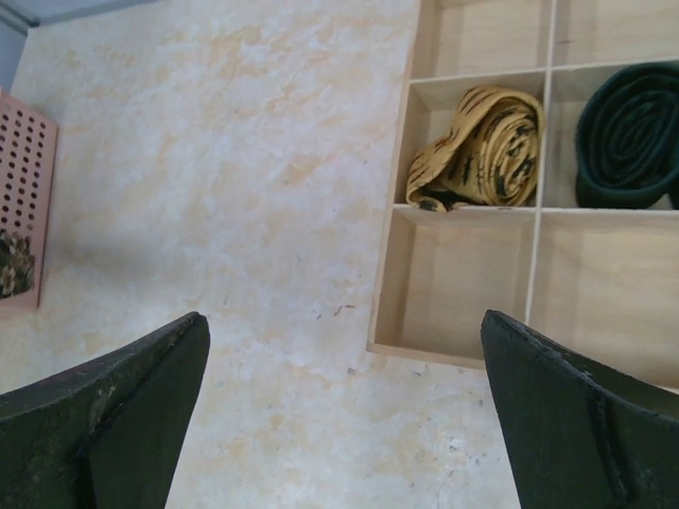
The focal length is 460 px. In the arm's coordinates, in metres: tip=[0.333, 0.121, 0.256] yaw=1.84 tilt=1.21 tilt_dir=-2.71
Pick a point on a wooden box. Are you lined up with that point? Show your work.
Wooden box: at (664, 288)
Going straight down, the gripper lands at: (454, 365)
Gap right in the image ≈ 0.142 m
Gap up in the image ≈ 0.051 m
Image right, in the arm's axes = (cos(yaw), sin(yaw)) = (cos(1.84), sin(1.84)) = (-0.266, 0.964)
Image up, in the arm's axes = (-sin(yaw), cos(yaw)) = (-0.964, -0.266)
Move = gap right * image right + gap up * image up = 0.142 * (-0.266, 0.964) + 0.051 * (-0.964, -0.266) = (-0.087, 0.123) m
Target = tip + move = (0.333, 0.121) + (-0.087, 0.123) = (0.246, 0.244) m
Distance to move = sqrt((-0.087)^2 + 0.123^2) = 0.151 m
Lined up (within 0.02 m)? 0.151 >= 0.02, so no
